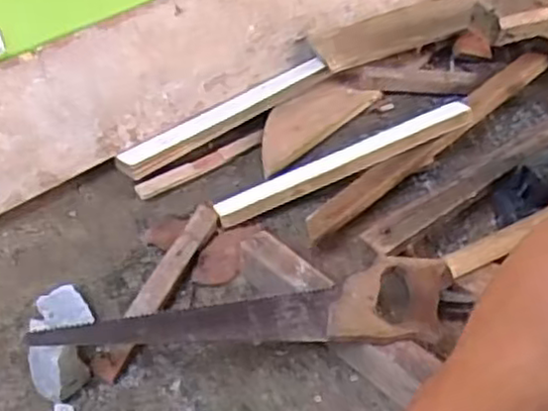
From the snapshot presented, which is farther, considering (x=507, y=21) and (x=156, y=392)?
(x=507, y=21)

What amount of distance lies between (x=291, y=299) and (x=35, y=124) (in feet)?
1.300

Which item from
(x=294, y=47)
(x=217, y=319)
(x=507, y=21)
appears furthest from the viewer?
(x=294, y=47)

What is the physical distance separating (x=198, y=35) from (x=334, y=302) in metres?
0.445

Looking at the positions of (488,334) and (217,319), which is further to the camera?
(217,319)

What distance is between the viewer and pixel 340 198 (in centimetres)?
86.6

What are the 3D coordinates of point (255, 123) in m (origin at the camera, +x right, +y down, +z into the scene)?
(-0.028, -0.118, 1.001)

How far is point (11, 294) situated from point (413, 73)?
2.151 feet

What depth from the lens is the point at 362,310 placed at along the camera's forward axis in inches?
28.38

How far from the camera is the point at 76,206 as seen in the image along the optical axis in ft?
2.994

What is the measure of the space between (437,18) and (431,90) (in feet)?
0.458

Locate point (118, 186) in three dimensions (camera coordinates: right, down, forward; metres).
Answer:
(-0.208, -0.026, 0.932)

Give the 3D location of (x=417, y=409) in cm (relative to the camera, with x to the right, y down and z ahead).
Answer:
(8.7, 12.4, 46.2)

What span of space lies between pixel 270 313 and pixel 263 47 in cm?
47.2

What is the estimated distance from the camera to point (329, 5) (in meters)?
1.091

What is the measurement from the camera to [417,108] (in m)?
1.075

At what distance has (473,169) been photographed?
0.918m

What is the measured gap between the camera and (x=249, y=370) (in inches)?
30.08

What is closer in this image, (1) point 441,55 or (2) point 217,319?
(2) point 217,319

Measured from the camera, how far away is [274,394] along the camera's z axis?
75.0cm

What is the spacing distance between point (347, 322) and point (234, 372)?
0.138 m

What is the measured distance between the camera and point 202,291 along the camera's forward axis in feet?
2.730

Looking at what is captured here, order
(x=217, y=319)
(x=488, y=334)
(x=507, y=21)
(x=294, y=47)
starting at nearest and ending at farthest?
1. (x=488, y=334)
2. (x=217, y=319)
3. (x=507, y=21)
4. (x=294, y=47)
